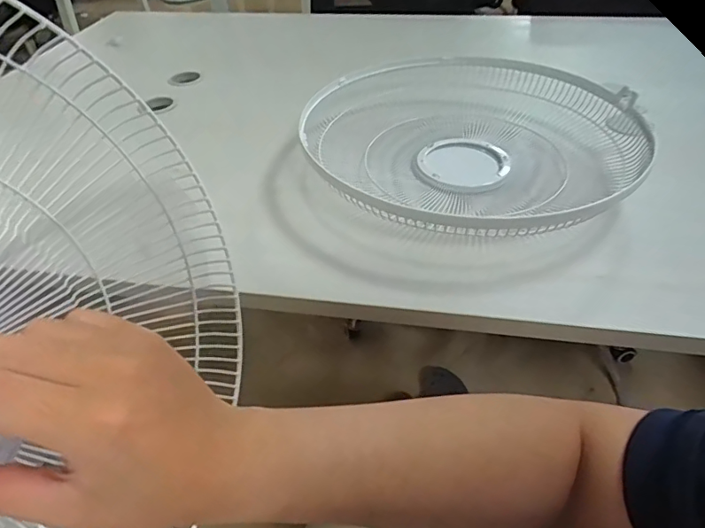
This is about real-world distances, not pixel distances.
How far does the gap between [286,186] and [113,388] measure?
1.654ft

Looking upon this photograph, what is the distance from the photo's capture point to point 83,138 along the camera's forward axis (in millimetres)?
345

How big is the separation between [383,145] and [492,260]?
242mm

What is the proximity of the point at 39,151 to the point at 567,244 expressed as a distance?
20.32 inches

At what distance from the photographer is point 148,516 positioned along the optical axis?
23.5cm

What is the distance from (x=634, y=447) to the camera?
1.045ft

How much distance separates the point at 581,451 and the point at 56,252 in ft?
1.220

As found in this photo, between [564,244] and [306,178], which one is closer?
[564,244]

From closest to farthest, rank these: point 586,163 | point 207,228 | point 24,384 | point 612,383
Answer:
point 24,384
point 207,228
point 586,163
point 612,383

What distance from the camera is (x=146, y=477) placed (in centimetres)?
22.4

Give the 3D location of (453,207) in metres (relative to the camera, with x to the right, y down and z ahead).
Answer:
(0.130, -0.073, 0.649)

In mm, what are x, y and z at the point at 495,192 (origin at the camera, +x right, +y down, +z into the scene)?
(192, -96, 677)

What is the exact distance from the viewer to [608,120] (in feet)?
2.428

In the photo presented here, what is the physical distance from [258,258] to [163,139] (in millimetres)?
238

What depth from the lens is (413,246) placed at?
0.587m

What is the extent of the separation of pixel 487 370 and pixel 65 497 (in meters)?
1.187

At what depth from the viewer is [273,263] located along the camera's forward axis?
1.892 ft

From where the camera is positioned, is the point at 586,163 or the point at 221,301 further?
the point at 586,163

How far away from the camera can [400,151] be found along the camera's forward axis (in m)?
0.717

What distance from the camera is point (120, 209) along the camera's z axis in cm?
37.9

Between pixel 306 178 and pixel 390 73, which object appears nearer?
pixel 306 178

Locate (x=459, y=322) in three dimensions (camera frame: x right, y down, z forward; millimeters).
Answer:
(111, 61, 521)

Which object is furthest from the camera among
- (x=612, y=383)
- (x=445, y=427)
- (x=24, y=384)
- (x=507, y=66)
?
(x=612, y=383)
